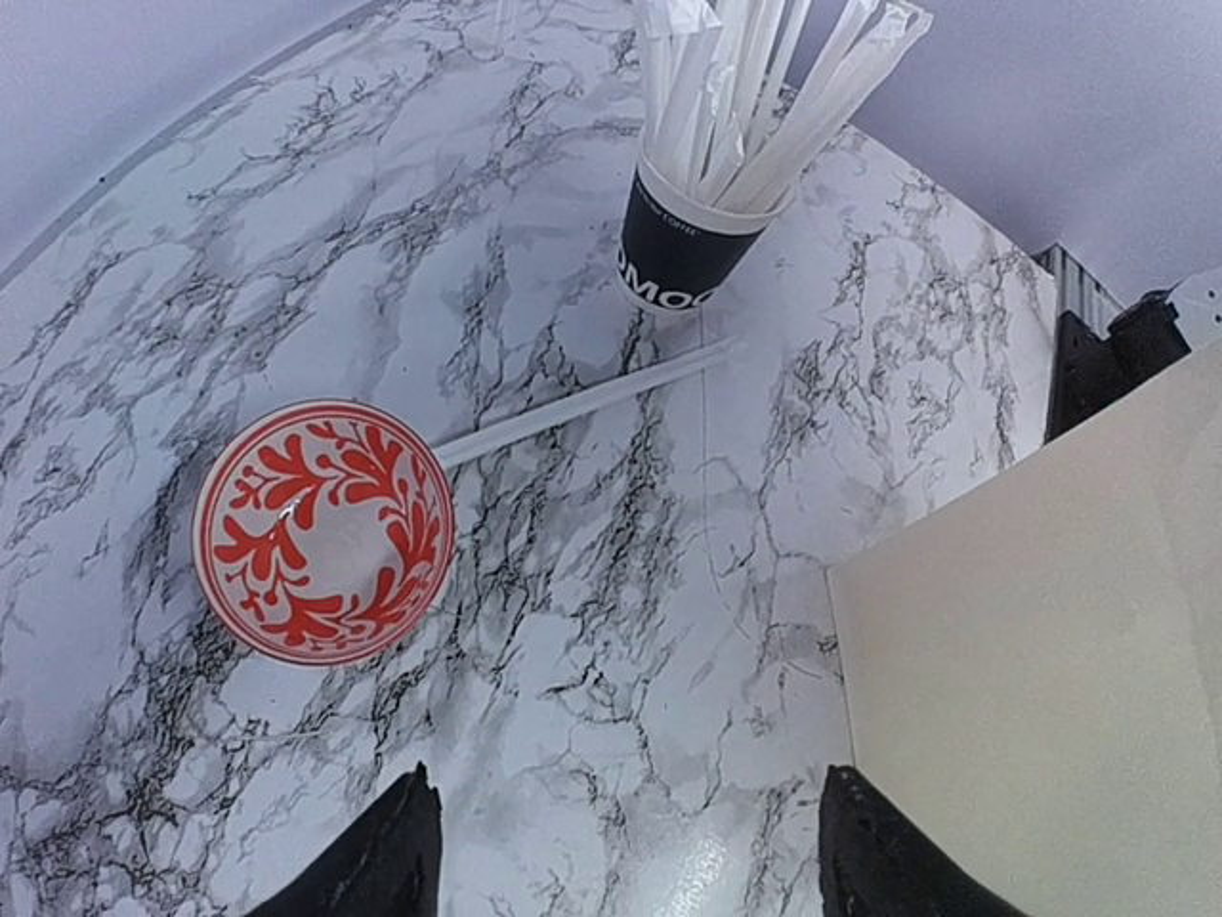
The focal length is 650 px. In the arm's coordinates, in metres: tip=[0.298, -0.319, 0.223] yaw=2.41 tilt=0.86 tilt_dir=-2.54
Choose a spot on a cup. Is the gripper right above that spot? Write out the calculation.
Cup: pixel (680, 247)
Where the gripper would land: (513, 756)
Offset right in the picture ≈ 0.069 m
Offset up in the picture ≈ 0.249 m
Picture right, in the arm's axes = (cos(yaw), sin(yaw)) = (cos(2.41), sin(2.41)) = (-0.744, 0.668)
Picture up, in the arm's axes = (-sin(yaw), cos(yaw)) = (-0.668, -0.744)
Move = offset right × picture right + offset up × picture up = 0.069 × (-0.744, 0.668) + 0.249 × (-0.668, -0.744) = (-0.218, -0.139) m
Goal = tip + move = (0.298, -0.319) + (-0.218, -0.139) = (0.080, -0.458) m
Length of the move = √((-0.218)² + (-0.139)²) = 0.259 m
Lined up (within 0.02 m)? 0.259 ≥ 0.02, so no
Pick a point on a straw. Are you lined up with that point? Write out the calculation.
Straw: pixel (527, 425)
Where the gripper would land: (513, 756)
Offset right in the picture ≈ 0.001 m
Offset up in the picture ≈ 0.169 m
Picture right, in the arm's axes = (cos(yaw), sin(yaw)) = (cos(2.41), sin(2.41)) = (-0.744, 0.668)
Picture up, in the arm's axes = (-sin(yaw), cos(yaw)) = (-0.668, -0.744)
Move = offset right × picture right + offset up × picture up = 0.001 × (-0.744, 0.668) + 0.169 × (-0.668, -0.744) = (-0.114, -0.125) m
Goal = tip + move = (0.298, -0.319) + (-0.114, -0.125) = (0.184, -0.444) m
Length of the move = √((-0.114)² + (-0.125)²) = 0.169 m
Lined up (within 0.02 m)? 0.169 ≥ 0.02, so no
